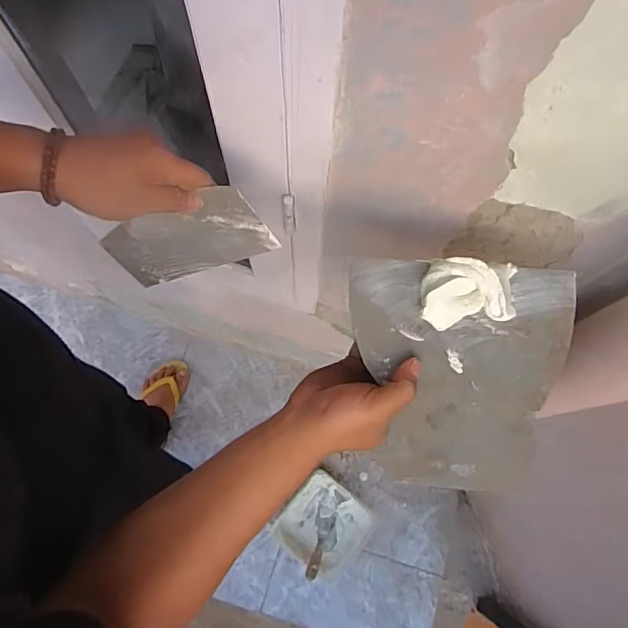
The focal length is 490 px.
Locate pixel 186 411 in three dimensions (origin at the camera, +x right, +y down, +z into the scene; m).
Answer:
(-0.337, 0.259, 1.291)

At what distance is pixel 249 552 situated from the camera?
1.20 m

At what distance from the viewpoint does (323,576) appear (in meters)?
1.19

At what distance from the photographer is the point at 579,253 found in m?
0.46

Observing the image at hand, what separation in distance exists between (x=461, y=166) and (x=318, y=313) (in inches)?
19.65

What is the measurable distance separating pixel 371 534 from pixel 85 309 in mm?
968

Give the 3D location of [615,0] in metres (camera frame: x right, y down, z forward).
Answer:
(0.154, -0.160, 0.249)

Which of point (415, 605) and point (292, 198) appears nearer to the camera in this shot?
point (292, 198)

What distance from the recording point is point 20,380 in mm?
509

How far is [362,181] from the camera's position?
47.0 cm

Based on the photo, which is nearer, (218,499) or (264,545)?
(218,499)

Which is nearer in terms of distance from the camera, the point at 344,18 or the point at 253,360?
the point at 344,18

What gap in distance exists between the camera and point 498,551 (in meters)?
1.10

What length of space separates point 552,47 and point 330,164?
0.21 metres

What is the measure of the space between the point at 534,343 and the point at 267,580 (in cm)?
104.2

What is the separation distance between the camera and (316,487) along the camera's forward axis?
1.23 metres

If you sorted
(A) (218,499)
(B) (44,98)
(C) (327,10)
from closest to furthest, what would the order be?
(C) (327,10)
(A) (218,499)
(B) (44,98)

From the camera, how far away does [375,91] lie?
0.36m

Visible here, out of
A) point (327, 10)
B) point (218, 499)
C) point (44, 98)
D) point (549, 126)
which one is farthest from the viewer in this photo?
point (44, 98)

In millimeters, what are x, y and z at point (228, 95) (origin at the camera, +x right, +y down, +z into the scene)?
(-71, -180, 403)

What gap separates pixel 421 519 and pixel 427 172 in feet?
3.35

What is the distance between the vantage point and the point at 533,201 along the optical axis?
1.366 feet

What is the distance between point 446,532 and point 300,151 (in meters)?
1.07
